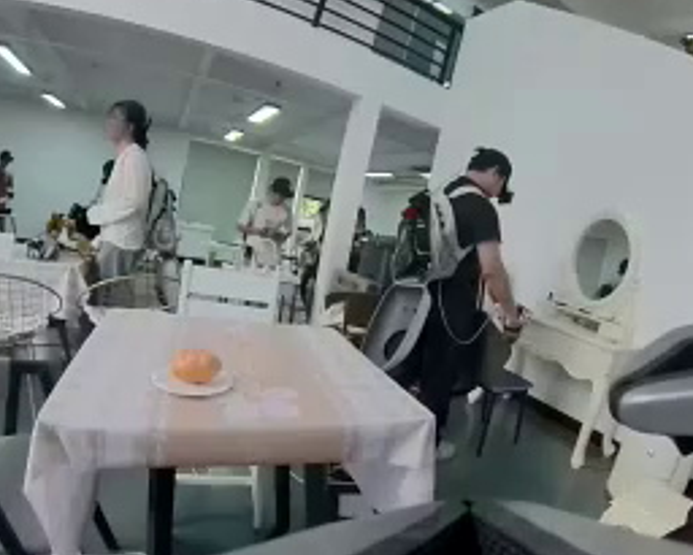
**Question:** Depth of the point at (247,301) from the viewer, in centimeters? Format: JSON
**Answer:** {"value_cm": 161.3}

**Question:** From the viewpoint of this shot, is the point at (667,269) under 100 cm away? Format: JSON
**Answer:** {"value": false}

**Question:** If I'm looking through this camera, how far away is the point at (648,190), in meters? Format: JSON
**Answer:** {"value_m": 2.121}

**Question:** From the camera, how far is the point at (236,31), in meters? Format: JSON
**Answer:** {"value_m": 3.339}

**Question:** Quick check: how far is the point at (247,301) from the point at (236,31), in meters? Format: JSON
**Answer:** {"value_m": 2.841}

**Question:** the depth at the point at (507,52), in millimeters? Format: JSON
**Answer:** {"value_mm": 3494}

